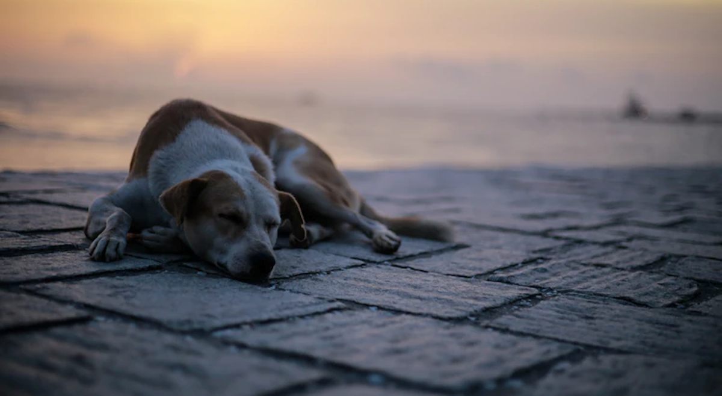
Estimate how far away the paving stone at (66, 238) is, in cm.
343.9
